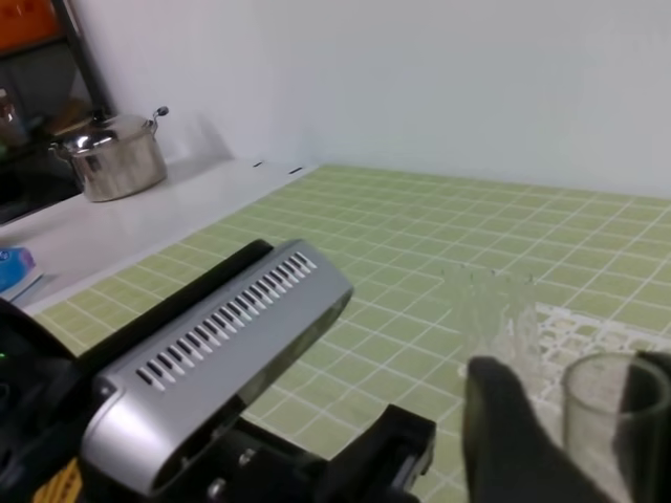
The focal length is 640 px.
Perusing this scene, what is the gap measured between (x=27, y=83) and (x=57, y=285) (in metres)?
1.538

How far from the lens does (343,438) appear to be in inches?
20.87

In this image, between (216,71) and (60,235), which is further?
(216,71)

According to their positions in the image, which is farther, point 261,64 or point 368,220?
point 261,64

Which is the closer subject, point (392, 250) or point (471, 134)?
point (392, 250)

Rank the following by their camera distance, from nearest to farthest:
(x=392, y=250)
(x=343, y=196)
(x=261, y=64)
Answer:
(x=392, y=250) < (x=343, y=196) < (x=261, y=64)

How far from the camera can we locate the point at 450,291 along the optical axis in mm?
691

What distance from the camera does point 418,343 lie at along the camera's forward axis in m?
0.629

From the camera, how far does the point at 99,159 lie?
4.636 feet

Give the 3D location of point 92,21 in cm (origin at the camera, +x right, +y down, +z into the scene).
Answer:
(-62.6, -67.1, 173.7)

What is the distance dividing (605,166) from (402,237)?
0.274m

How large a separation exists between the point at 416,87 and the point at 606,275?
0.469 metres

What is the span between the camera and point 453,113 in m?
0.969

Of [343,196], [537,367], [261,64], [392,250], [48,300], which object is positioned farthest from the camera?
[261,64]

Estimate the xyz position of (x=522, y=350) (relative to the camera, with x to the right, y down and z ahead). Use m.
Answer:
(0.146, 0.060, 0.473)

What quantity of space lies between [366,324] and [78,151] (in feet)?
3.272

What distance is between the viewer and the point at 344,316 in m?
0.708

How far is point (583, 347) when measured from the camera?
0.462 metres

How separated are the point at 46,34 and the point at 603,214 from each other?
6.554 ft

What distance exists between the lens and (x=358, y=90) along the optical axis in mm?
1098

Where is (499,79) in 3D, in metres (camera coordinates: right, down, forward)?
(0.240, -0.262, 0.881)

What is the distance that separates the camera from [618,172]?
2.690 feet

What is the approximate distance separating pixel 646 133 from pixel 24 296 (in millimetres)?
913
